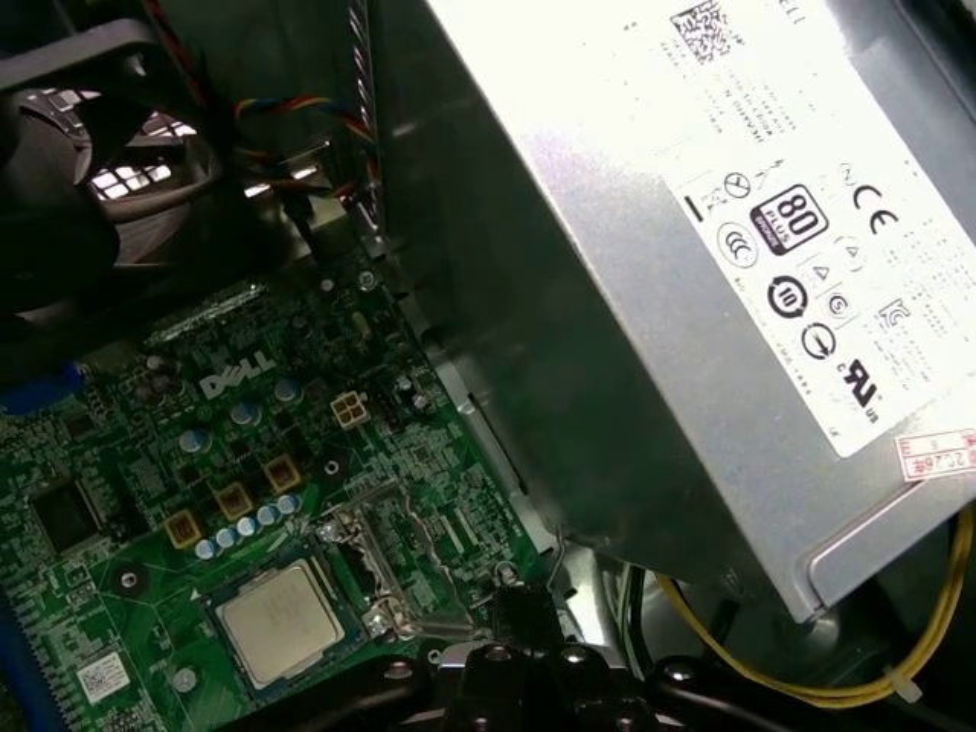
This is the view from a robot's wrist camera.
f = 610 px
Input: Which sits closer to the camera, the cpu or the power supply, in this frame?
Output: power supply
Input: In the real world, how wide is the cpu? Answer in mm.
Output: 33
